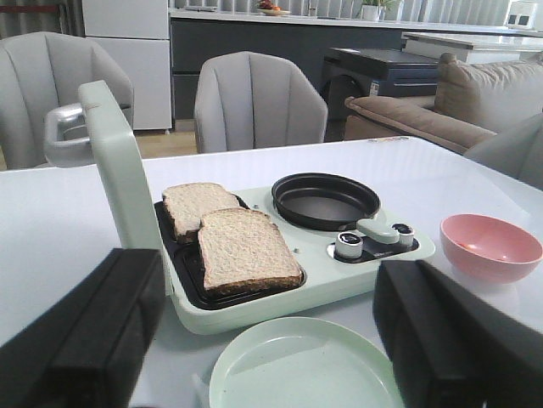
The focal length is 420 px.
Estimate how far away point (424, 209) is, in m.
0.79
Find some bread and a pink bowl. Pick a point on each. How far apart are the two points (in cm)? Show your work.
Bread: pixel (248, 257), depth ≈ 47.8 cm
Pink bowl: pixel (489, 248), depth ≈ 63.8 cm
Offset across the image ≈ 35.8 cm
Depth offset = 63.8 - 47.8 = 16.0 cm
Total distance = √(offset across the image² + depth offset²) = √(35.8² + 16.0²) = 39.2 cm
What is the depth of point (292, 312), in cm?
47.0
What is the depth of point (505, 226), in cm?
63.4
